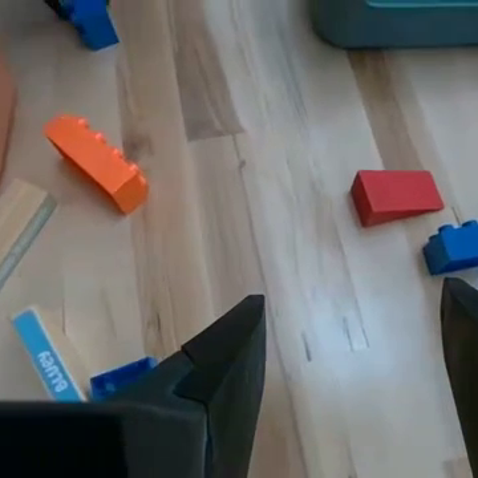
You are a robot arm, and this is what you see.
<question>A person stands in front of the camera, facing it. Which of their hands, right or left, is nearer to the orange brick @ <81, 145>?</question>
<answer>right</answer>
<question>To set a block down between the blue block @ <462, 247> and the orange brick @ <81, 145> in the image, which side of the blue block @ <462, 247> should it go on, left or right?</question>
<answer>left</answer>
